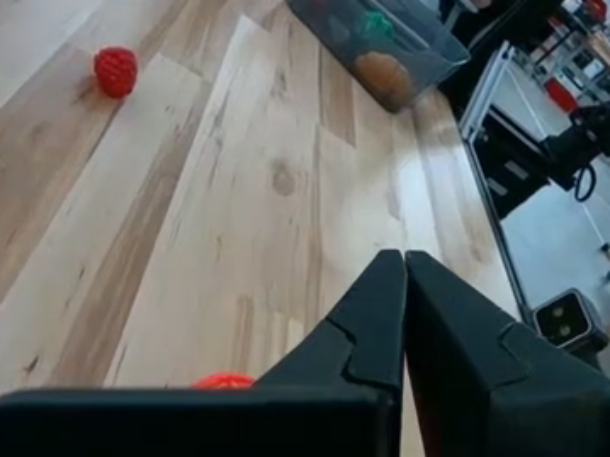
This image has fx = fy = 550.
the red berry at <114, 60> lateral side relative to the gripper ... left
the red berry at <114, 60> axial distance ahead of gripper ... 21.3 centimetres
